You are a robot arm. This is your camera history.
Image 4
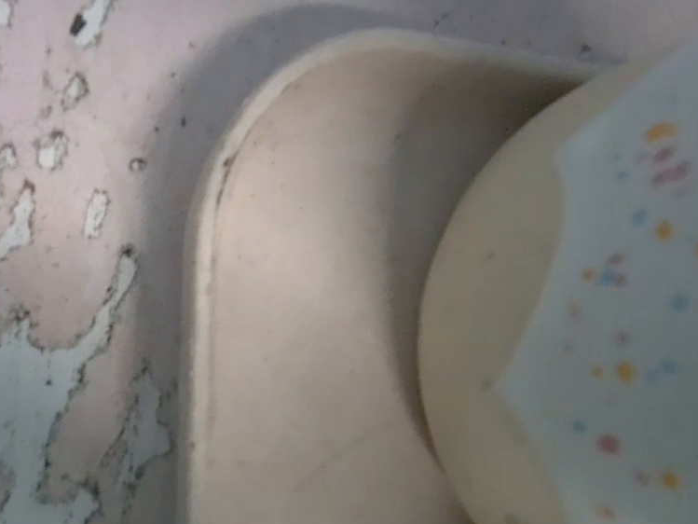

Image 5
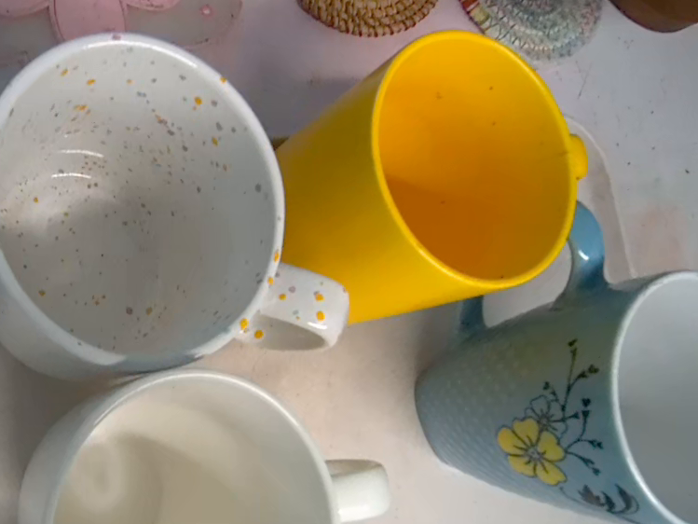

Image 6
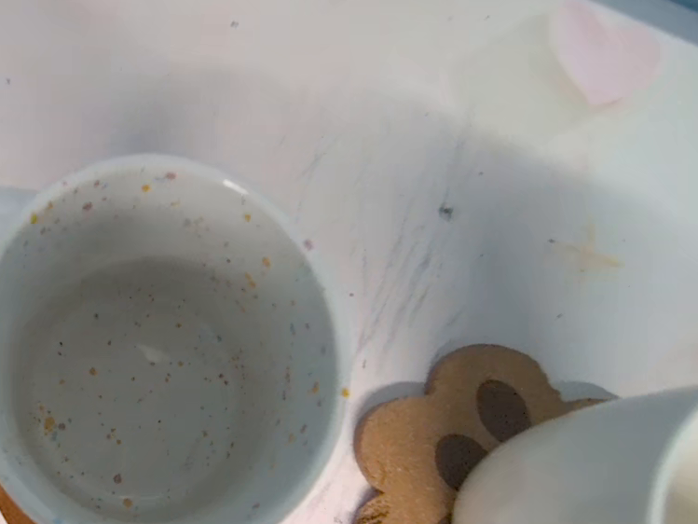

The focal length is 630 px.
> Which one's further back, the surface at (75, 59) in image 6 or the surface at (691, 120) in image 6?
the surface at (691, 120) in image 6
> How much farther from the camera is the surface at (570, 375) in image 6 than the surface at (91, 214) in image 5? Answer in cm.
6.2 centimeters
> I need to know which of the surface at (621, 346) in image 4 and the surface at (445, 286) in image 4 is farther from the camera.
the surface at (445, 286) in image 4
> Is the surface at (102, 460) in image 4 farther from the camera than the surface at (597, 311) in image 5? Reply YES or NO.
NO
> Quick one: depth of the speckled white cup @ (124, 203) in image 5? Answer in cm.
24.8 centimeters
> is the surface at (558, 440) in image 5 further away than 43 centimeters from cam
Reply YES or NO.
NO
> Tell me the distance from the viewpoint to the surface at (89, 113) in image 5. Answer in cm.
19.4 centimeters
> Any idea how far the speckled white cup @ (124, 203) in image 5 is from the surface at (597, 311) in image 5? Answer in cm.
17.2 centimeters
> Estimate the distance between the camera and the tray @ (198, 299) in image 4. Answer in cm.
9.7 centimeters
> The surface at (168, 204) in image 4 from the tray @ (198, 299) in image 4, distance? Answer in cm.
1.6 centimeters
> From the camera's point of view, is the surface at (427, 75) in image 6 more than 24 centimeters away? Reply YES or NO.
YES
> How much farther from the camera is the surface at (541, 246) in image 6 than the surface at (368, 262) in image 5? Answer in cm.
9.2 centimeters
